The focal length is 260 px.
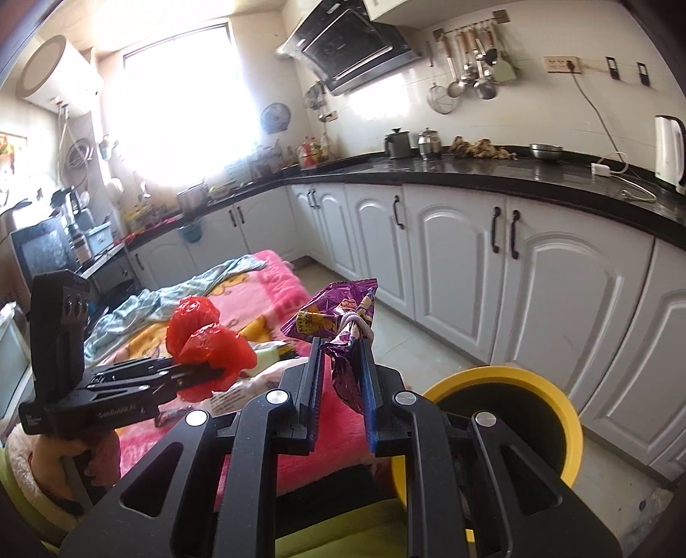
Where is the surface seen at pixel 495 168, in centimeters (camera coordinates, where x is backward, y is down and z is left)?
(-59.9, -32.0, -43.7)

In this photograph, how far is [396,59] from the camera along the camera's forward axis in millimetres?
1000

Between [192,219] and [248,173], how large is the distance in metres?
0.791

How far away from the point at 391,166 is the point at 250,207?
3.853 ft

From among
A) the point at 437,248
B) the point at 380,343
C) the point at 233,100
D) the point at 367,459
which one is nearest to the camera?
the point at 367,459

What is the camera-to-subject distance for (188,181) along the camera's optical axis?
1860mm

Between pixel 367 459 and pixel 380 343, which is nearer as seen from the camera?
pixel 367 459

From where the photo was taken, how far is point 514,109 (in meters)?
0.738

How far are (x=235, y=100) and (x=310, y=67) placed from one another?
82.8cm

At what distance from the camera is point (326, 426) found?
287 mm

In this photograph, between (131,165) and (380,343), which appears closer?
(380,343)

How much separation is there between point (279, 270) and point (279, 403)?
2.225 feet

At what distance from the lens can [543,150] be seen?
24.90 inches

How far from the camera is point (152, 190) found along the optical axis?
1706 millimetres

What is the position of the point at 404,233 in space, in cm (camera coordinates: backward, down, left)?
(-94.7, -18.1, -23.4)

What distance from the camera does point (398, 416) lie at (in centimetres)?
7.3

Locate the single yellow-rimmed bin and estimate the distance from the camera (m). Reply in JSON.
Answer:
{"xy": [506, 412], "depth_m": 0.340}

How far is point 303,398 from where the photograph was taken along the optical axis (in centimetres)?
8.0
